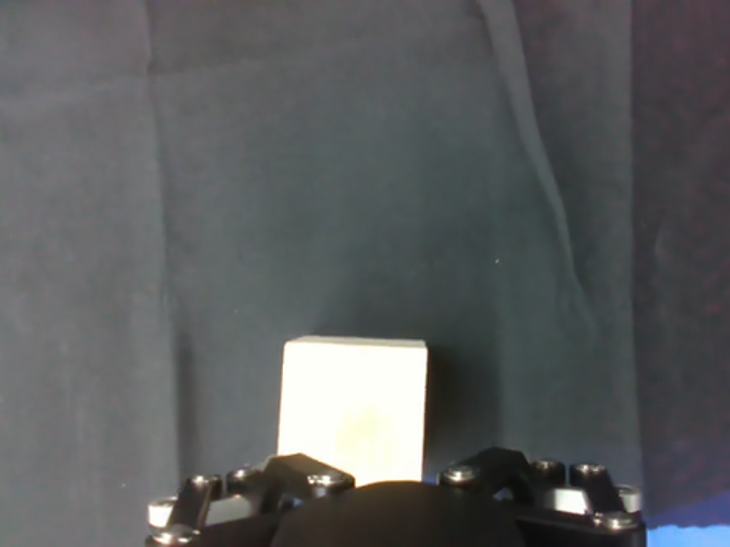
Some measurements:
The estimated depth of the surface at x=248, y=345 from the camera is 0.34 metres.
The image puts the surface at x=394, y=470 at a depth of 0.28 metres.
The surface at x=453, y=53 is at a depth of 0.34 metres.
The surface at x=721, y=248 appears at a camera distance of 0.33 metres.
